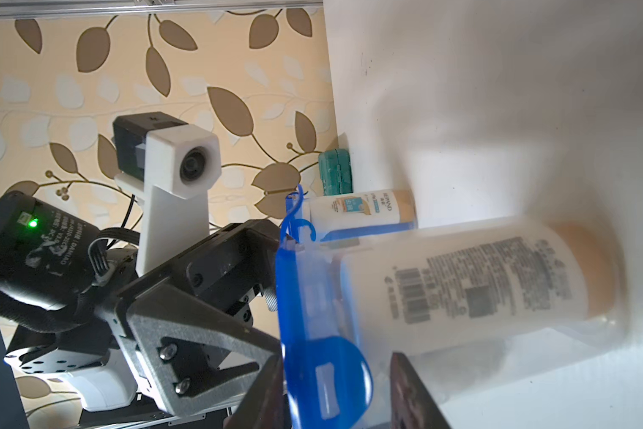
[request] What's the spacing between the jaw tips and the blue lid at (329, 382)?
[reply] around 6 mm
